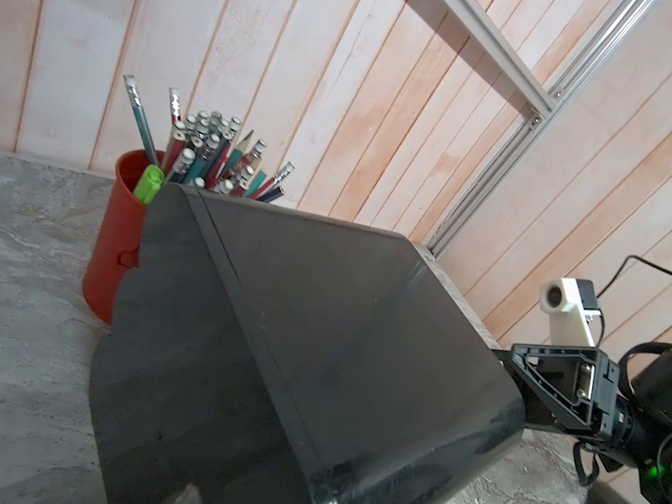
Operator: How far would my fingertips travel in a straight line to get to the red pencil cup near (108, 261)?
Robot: 302 millimetres.
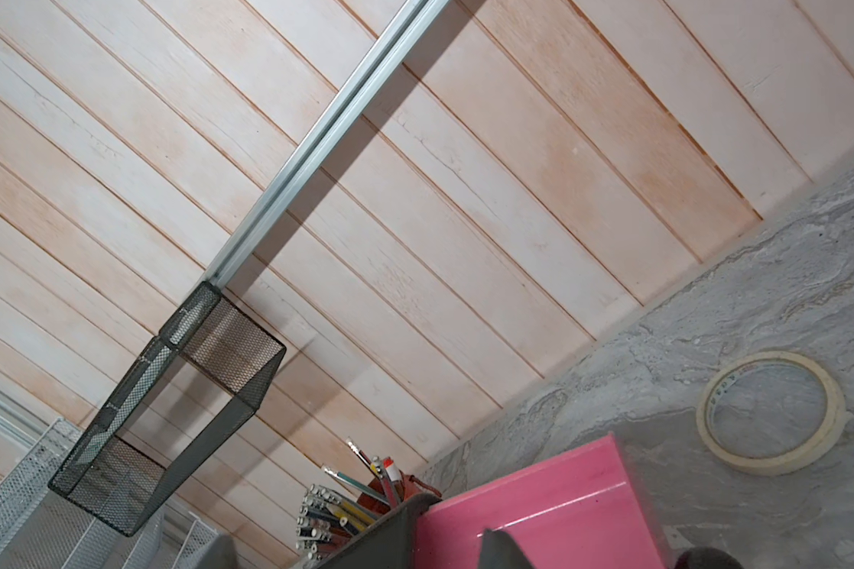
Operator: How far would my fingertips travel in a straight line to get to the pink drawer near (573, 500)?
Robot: 271 millimetres.
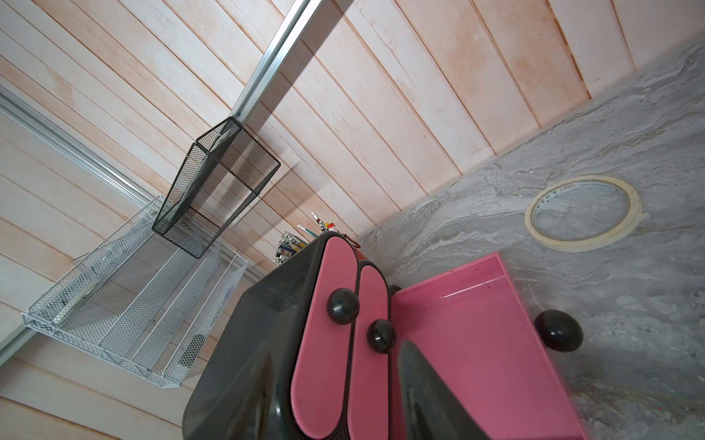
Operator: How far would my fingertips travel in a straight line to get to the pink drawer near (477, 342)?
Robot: 239 millimetres.
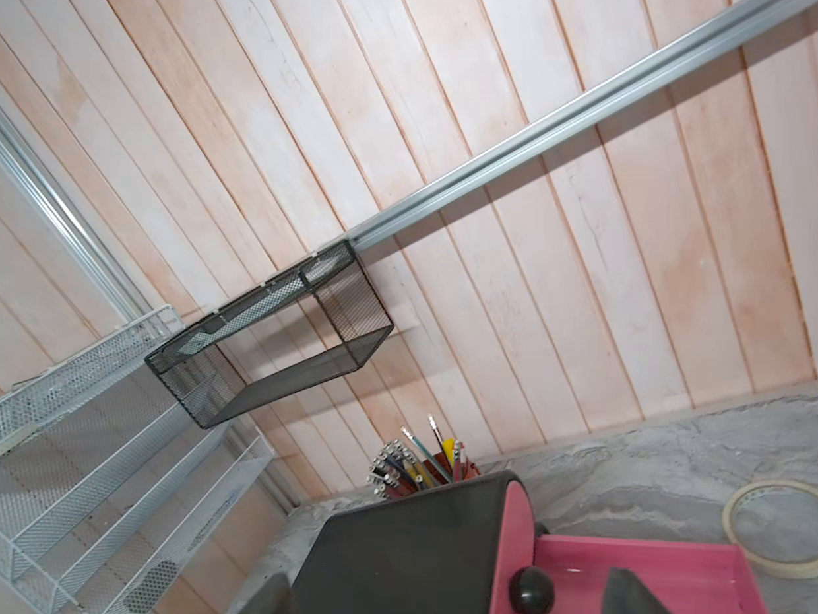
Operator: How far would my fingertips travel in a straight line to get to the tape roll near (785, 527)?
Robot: 445 millimetres.
